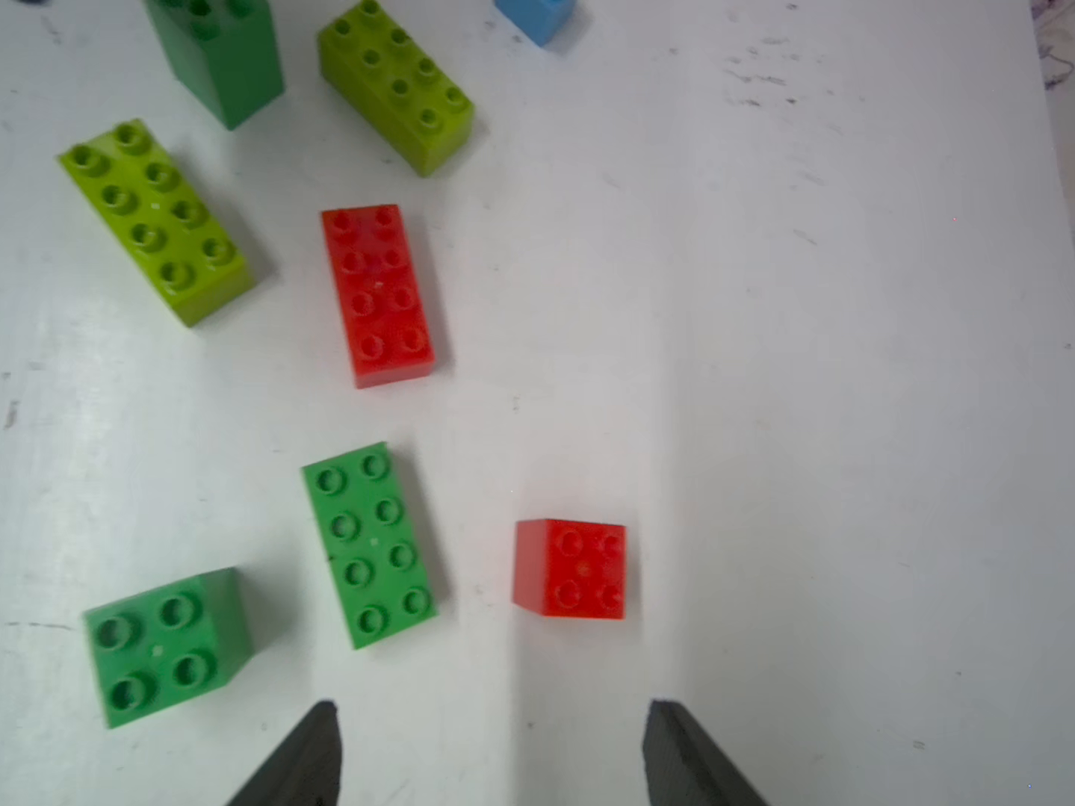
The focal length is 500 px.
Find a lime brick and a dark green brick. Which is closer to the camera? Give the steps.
Lime brick: pixel (126, 175), depth ≈ 18.4 cm
Dark green brick: pixel (171, 642), depth ≈ 14.8 cm
Compare the depths: 14.8 < 18.4
Closer to the camera: dark green brick
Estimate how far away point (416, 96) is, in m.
0.217
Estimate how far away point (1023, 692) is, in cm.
27.4
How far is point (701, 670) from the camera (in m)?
0.229
